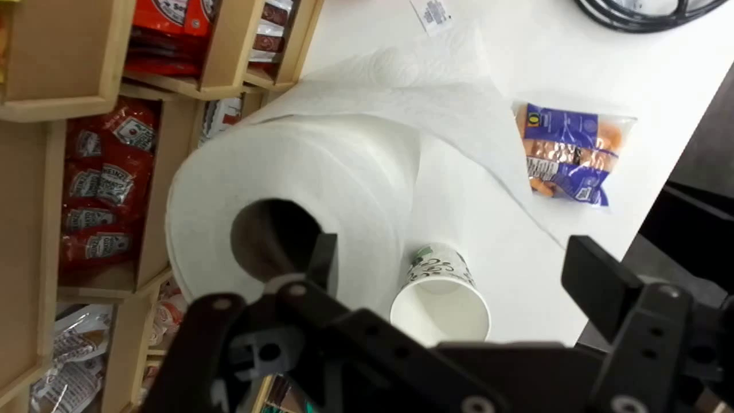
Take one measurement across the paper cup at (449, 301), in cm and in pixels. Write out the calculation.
Actual size ≈ 7.9 cm
Edge pixels: (405, 282), (489, 318)
Size in the image = √((489 - 405)² + (318 - 282)²) = 91 px
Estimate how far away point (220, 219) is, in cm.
17.5
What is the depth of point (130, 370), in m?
0.401
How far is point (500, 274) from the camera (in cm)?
46.8
